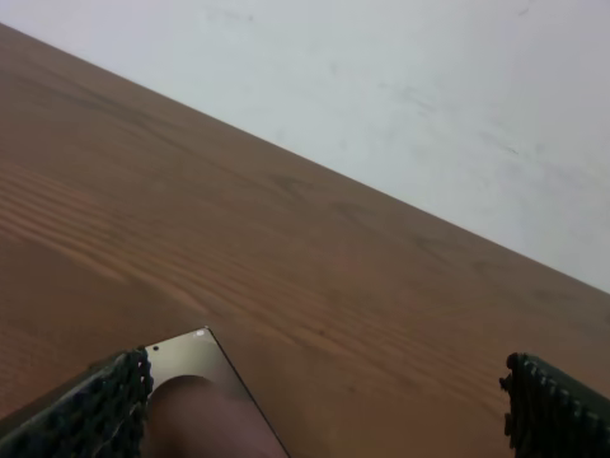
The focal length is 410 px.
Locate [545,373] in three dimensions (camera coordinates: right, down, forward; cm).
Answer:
(4.7, 2.9, 7.7)

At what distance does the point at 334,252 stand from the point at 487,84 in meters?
0.31

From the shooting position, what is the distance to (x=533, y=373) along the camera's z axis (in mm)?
82

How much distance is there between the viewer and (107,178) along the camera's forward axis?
400 mm

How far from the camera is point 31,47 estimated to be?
55.1 cm

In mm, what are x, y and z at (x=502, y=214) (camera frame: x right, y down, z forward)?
(308, -23, 619)

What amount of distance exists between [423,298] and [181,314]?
0.26 meters

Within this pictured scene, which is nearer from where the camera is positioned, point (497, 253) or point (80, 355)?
point (80, 355)

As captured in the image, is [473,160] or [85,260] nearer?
[85,260]

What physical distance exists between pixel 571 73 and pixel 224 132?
1.525ft

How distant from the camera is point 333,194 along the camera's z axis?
561 millimetres

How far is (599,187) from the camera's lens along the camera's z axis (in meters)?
0.58

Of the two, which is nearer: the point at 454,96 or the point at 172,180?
the point at 172,180

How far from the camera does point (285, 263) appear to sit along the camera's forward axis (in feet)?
1.31

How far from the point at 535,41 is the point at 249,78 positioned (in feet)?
1.22

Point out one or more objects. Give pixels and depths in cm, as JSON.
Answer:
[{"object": "white wall", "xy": [463, 116], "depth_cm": 55.1}]

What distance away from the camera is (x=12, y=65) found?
49.8cm

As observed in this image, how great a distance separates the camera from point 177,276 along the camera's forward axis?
0.34 meters
